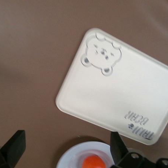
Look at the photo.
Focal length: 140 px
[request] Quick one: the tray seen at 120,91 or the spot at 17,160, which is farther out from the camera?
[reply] the tray seen at 120,91
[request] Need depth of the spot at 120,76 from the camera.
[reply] 45.9 centimeters
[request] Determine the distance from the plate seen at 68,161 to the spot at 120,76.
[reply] 32.0 centimeters
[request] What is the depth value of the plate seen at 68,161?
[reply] 45.7 centimeters
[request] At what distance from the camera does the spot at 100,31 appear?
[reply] 42.9 centimeters
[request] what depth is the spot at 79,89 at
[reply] 44.5 centimeters
